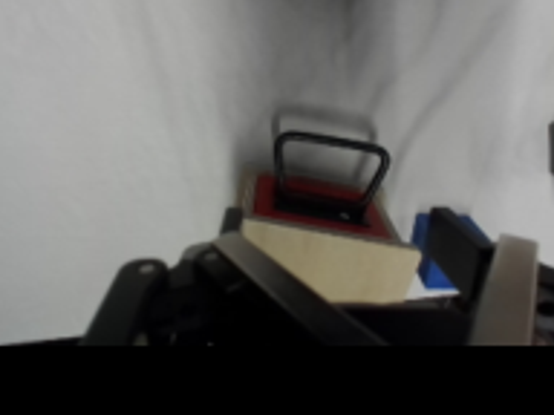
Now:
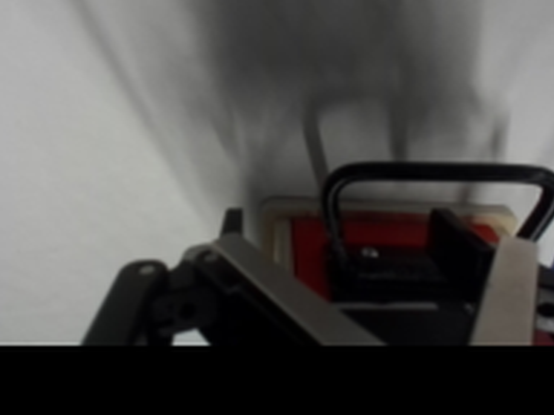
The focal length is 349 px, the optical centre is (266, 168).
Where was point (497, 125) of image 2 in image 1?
[371, 134]
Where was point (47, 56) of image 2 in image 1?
[145, 62]
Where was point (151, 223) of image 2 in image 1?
[172, 170]
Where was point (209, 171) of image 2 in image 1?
[214, 140]
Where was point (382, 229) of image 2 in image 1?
[308, 186]
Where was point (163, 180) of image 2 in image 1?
[187, 141]
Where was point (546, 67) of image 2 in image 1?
[392, 106]
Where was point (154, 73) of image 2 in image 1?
[197, 79]
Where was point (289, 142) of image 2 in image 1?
[262, 128]
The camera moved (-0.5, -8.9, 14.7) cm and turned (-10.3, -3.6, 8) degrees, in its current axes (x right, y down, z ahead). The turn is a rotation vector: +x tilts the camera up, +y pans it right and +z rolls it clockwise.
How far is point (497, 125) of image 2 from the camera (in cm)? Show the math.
In image 1: (371, 134)
Lens distortion: small
Corrected for the turn = (371, 134) rotated by (10.3, 3.6, -8) degrees = (389, 51)
Parallax in x = 389 - 497 = -108 px
Pixels from centre = 389 - 266 = 123 px
Depth = (focal length · move right - pixels from centre · move ahead) / parallax = (349 · (-0.5) - 123 · 14.7) / (-108) = (-174.5 - 1808.1) / (-108) = -1982.6 / (-108) = 18.4 cm
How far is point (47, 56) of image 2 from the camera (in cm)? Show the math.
In image 1: (145, 62)
Lens distortion: small
Corrected for the turn = (145, 62) rotated by (10.3, 3.6, -8) degrees = (143, 10)
Parallax in x = 143 - 47 = 96 px
Pixels from centre = 143 - 266 = -123 px
Depth = (focal length · move right - pixels from centre · move ahead) / parallax = (349 · (-0.5) - (-123) · 14.7) / 96 = (-174.5 - (-1808.1)) / 96 = 1633.6 / 96 = 17.0 cm
